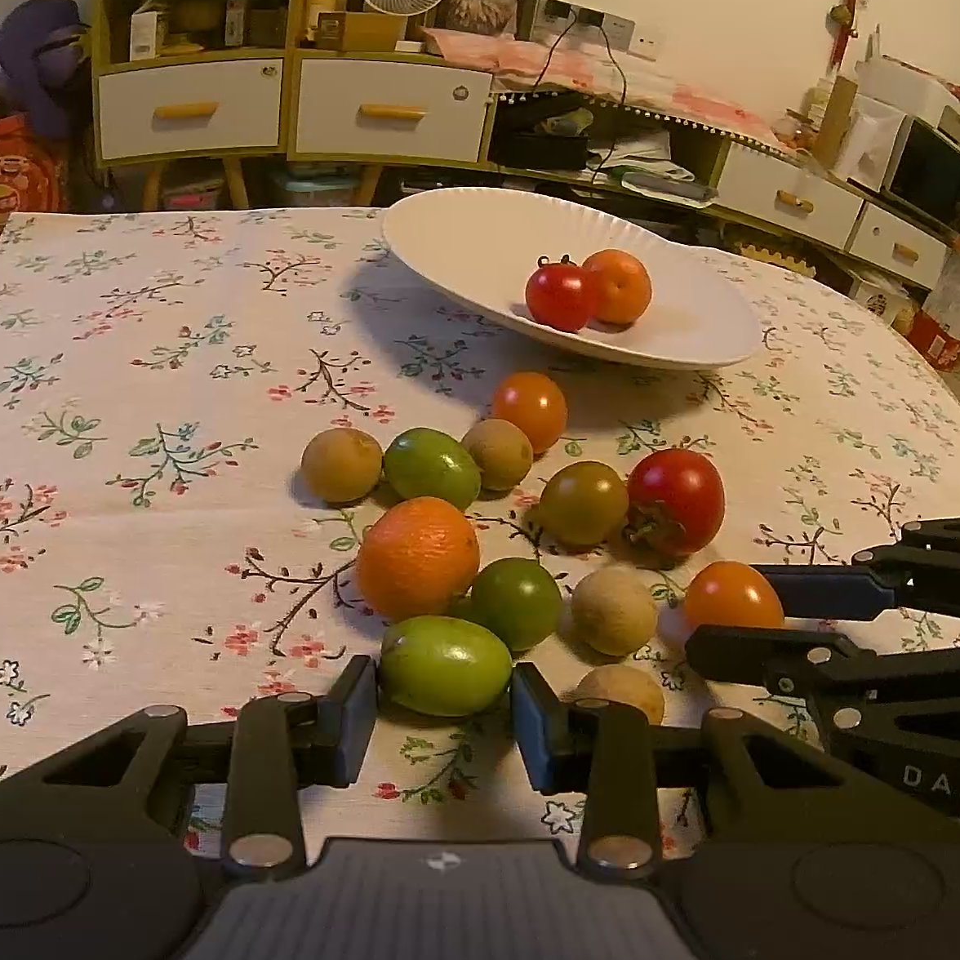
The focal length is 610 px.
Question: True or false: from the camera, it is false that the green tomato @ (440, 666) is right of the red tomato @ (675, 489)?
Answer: true

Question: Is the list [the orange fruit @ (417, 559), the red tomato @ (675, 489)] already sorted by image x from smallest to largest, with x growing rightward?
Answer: yes

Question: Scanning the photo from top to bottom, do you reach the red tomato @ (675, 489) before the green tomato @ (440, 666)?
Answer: yes

